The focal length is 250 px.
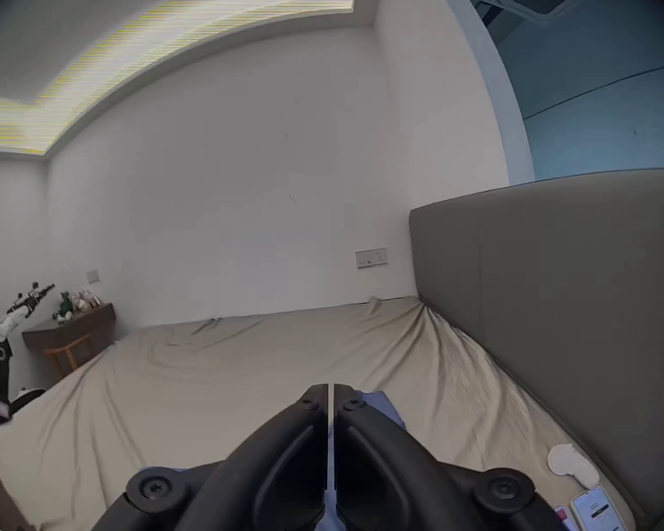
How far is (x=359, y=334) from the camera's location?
1014mm

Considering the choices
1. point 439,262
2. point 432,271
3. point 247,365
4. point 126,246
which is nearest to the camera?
point 247,365

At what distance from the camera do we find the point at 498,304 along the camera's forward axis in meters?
0.571

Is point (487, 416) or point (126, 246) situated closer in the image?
point (487, 416)

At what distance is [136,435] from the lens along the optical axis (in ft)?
1.437

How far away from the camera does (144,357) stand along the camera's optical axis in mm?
962

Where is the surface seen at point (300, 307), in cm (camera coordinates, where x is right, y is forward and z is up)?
(-19.2, 146.8, -25.4)

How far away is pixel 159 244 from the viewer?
4.600 feet

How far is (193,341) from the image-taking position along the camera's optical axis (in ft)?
3.700

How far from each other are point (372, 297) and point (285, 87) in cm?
141.2

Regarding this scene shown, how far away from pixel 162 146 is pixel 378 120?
140.4cm

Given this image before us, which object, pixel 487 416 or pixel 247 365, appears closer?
pixel 487 416

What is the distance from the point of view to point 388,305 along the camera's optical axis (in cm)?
131.9

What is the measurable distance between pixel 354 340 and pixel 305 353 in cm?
20.5

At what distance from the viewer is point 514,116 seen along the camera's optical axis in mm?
519

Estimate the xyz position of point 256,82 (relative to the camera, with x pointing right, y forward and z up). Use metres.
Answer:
(-0.468, 1.259, 1.176)

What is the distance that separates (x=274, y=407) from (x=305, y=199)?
1.091 m
